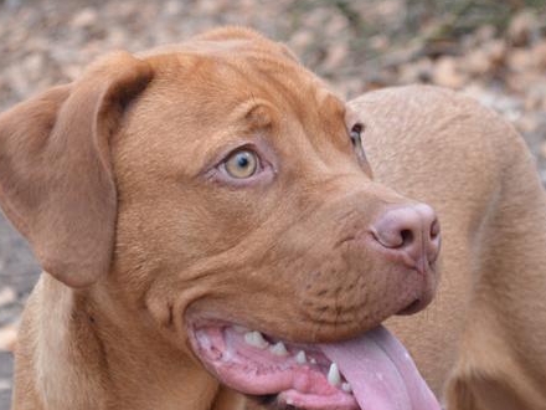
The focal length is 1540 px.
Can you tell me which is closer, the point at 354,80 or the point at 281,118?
the point at 281,118

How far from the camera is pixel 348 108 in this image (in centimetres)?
307

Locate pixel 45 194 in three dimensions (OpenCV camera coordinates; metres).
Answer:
(-0.41, -0.02, 2.75)

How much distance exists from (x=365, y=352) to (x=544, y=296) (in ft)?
3.74

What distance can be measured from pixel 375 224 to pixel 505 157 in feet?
4.28

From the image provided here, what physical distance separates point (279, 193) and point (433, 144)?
0.99 m

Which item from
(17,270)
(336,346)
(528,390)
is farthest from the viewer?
(17,270)

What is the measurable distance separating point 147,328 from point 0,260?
16.7ft

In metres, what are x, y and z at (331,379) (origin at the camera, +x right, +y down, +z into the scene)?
(0.10, 0.30, 2.69)

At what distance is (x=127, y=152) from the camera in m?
2.84

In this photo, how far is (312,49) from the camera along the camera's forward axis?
33.3 ft

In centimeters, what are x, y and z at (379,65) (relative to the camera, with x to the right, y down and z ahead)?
(67, -88, 979)

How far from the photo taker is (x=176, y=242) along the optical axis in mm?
2764

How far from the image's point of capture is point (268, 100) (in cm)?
283

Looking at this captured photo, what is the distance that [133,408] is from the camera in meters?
2.92

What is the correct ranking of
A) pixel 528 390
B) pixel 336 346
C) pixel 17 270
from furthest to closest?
1. pixel 17 270
2. pixel 528 390
3. pixel 336 346

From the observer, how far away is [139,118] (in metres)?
2.86

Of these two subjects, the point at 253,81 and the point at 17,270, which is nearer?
the point at 253,81

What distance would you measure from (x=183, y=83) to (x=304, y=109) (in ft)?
0.77

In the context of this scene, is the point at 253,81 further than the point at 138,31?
No

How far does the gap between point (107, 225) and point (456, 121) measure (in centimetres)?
128

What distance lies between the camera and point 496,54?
9491mm

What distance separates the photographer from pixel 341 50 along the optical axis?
10183mm
